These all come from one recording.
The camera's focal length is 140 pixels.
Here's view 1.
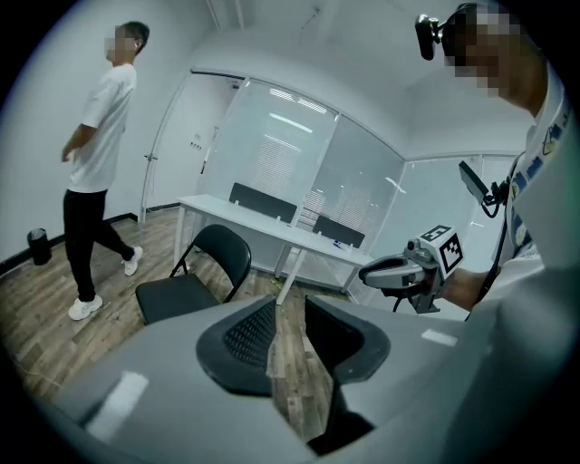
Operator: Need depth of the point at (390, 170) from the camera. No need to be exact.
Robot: 1.7m
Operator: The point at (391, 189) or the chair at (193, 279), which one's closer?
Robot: the chair at (193, 279)
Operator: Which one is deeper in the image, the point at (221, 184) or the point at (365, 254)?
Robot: the point at (365, 254)
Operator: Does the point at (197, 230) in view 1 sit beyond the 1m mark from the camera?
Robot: yes
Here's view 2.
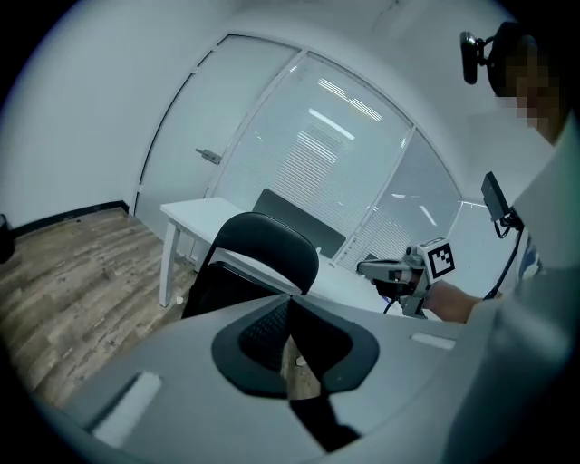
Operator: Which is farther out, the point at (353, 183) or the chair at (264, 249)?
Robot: the point at (353, 183)
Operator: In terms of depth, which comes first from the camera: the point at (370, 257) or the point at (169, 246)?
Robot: the point at (169, 246)
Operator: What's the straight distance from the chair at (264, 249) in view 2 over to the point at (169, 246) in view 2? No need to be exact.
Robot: 0.5m
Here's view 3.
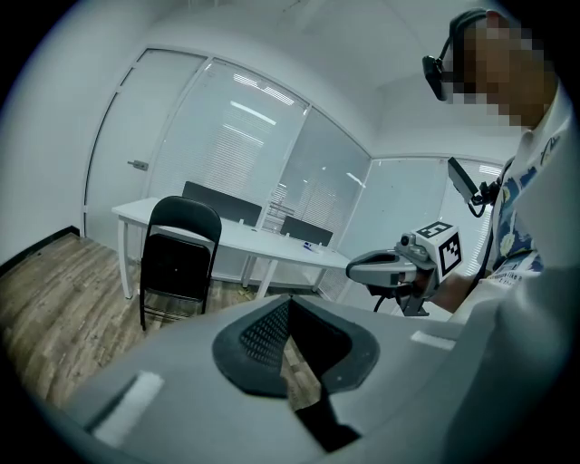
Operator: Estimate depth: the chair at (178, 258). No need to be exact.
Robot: 0.7m
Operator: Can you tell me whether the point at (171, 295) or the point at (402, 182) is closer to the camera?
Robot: the point at (171, 295)
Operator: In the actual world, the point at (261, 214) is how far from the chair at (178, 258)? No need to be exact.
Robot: 0.9m
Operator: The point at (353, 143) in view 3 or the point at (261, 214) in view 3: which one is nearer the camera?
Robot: the point at (261, 214) in view 3
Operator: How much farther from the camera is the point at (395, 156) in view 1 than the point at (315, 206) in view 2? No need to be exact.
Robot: 0.6m
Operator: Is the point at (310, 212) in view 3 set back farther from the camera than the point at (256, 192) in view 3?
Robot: yes
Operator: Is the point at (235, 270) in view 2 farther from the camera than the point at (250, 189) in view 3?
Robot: no
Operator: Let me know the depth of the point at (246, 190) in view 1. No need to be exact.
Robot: 1.5m
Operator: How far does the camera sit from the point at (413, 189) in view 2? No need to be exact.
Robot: 1.0m
